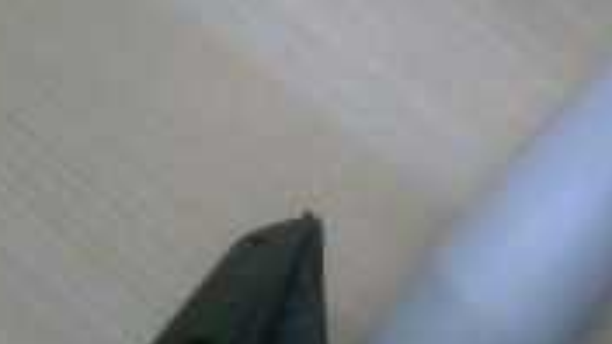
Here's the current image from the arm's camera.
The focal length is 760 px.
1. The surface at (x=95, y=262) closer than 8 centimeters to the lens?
No
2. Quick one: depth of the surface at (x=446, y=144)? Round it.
Approximately 13 centimeters.
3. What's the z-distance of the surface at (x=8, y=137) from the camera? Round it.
Close to 15 centimeters.
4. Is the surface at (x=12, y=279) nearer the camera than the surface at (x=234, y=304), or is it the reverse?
The nearer one is the surface at (x=234, y=304).
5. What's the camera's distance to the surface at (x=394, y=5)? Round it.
14 centimeters or so.
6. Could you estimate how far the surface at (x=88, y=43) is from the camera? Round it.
15 centimeters from the camera.
